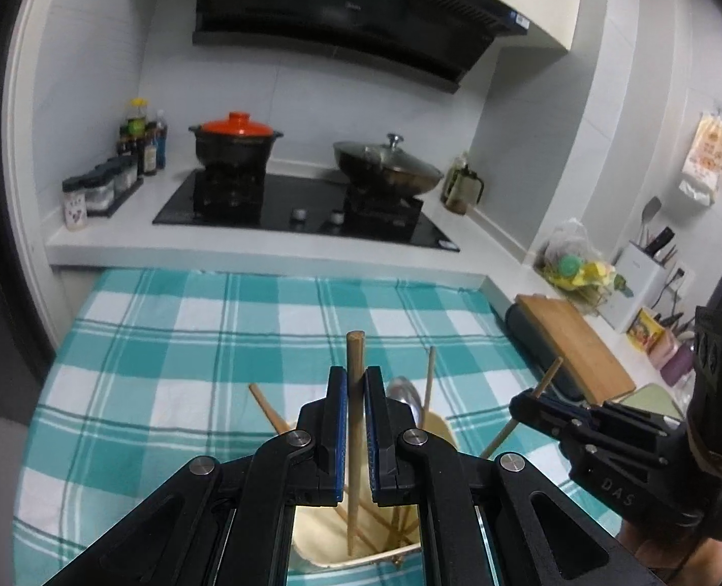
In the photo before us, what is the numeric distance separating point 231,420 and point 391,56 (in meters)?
1.014

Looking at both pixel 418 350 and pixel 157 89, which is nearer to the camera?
pixel 418 350

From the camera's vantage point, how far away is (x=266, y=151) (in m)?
0.700

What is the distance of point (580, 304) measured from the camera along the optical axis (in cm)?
75.4

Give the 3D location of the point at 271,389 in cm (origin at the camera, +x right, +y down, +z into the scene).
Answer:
(-11.8, 12.8, 39.1)

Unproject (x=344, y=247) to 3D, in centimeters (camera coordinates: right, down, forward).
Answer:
(-3.5, -9.6, 65.3)

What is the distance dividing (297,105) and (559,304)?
97.1 centimetres

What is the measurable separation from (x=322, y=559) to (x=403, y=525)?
0.090m

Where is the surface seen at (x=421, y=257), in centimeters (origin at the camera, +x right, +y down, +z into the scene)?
(13.8, -8.0, 70.5)

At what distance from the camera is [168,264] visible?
1.667 feet

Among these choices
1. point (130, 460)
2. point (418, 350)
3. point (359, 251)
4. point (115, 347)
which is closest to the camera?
point (130, 460)

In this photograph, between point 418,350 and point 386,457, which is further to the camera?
point 418,350

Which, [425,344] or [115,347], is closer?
[115,347]

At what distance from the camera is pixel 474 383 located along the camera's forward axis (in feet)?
1.624

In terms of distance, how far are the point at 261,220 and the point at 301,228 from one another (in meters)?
0.091

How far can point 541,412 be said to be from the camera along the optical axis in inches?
5.89

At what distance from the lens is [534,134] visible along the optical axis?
2.596 feet

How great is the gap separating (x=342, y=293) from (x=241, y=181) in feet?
1.317

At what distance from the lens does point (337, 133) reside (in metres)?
0.979

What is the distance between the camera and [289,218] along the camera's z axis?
69.0 cm

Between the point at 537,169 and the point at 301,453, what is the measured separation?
1.008 m

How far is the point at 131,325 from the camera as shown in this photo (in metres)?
0.394

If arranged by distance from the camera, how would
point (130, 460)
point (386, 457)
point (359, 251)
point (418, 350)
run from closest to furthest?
point (386, 457) → point (130, 460) → point (418, 350) → point (359, 251)
